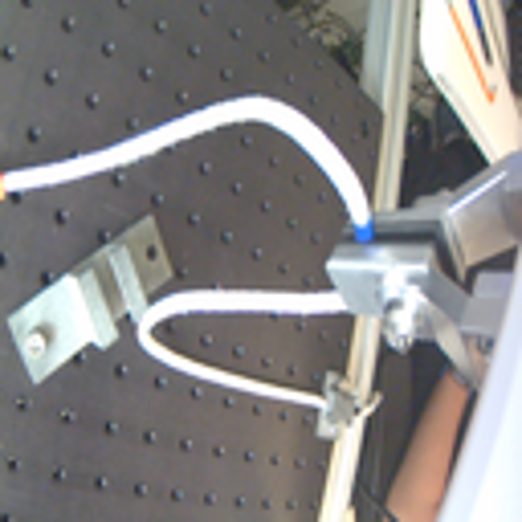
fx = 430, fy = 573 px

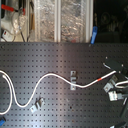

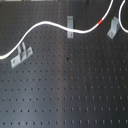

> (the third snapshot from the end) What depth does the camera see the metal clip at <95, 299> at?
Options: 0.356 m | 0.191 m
0.191 m
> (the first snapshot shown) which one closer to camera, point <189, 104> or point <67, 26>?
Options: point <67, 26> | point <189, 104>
point <67, 26>
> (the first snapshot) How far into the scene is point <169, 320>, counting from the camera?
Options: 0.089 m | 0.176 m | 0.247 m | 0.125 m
0.247 m
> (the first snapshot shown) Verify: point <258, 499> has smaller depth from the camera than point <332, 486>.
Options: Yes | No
Yes
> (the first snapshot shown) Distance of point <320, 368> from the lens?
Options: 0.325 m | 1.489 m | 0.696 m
0.325 m
